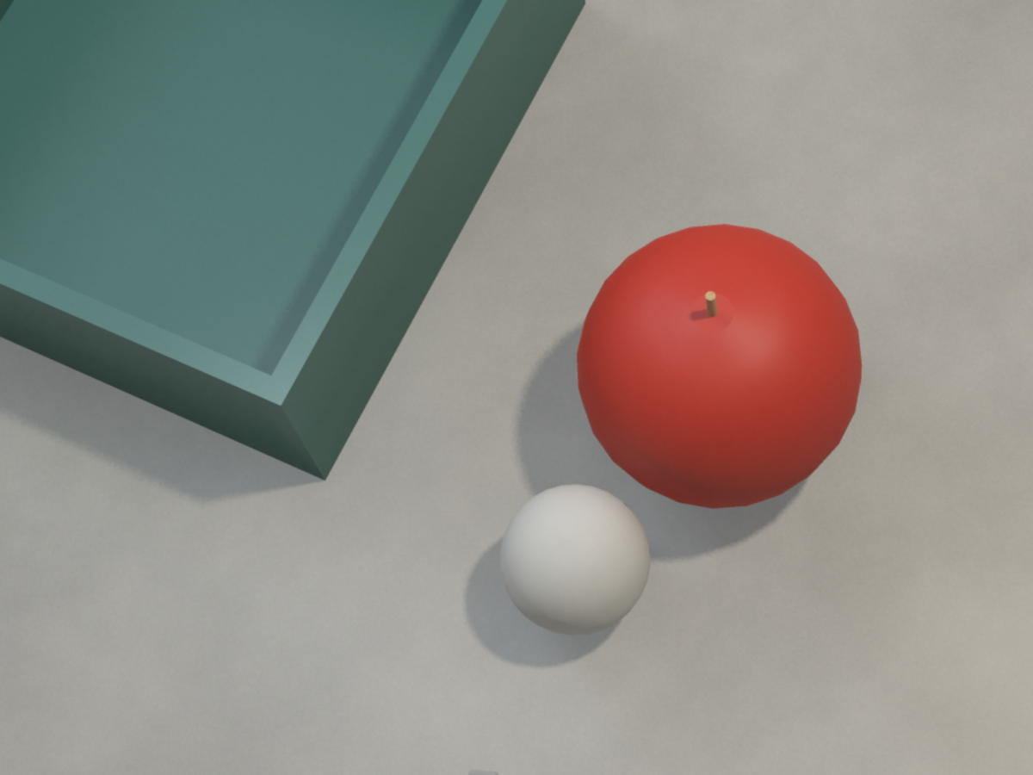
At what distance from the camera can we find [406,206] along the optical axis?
624 mm

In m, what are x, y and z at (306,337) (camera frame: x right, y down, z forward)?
(-0.055, -0.013, 0.602)

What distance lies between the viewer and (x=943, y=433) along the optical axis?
0.630 meters

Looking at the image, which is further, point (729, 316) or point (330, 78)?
point (330, 78)

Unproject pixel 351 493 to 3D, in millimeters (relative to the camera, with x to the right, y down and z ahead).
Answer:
(-46, 30, 645)

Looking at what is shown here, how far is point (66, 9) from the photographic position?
2.348 feet

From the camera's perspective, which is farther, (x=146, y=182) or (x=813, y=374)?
(x=146, y=182)

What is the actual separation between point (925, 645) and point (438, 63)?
227 millimetres

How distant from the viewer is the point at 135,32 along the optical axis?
709mm

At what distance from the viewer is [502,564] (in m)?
0.603

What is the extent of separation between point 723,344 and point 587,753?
0.118 meters

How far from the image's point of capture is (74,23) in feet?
2.341

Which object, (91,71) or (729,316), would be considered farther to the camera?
(91,71)

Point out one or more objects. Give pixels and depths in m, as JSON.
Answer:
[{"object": "ball", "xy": [574, 560], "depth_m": 0.589}]

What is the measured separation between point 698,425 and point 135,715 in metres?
0.178

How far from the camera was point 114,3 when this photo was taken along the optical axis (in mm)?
714

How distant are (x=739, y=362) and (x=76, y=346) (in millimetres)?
193

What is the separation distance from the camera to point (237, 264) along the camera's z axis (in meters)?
0.674
